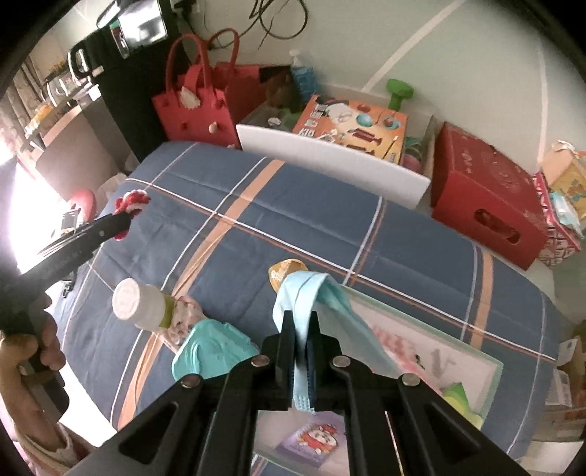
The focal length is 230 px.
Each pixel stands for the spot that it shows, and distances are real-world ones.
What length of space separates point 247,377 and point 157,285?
0.318m

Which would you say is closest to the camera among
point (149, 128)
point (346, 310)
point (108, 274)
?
point (346, 310)

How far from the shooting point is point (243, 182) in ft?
1.268

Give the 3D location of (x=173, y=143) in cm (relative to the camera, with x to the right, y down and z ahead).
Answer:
(-33.3, -30.8, 48.2)

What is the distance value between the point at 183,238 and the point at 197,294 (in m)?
0.103

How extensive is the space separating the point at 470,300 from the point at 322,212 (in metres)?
0.285

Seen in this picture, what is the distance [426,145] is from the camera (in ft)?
1.459

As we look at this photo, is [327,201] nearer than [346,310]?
No

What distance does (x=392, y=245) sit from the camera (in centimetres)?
32.4

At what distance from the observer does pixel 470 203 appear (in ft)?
1.157

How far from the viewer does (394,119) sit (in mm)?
399

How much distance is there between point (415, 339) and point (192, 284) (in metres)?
0.322

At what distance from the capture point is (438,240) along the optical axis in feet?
1.067

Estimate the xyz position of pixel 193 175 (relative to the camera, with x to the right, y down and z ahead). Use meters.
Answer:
(-0.211, -0.167, 0.404)

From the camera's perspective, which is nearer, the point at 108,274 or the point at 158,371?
the point at 158,371

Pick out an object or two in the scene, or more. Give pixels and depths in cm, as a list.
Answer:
- red box (483, 190): 32.4 cm
- red felt bag (197, 109): 43.4 cm
- orange box (351, 124): 41.6 cm
- plaid cloth (329, 227): 33.9 cm
- toy (132, 200): 16.7 cm
- white-capped bottle (139, 304): 19.9 cm

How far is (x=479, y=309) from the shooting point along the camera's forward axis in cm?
26.7

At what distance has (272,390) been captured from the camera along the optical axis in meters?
0.068
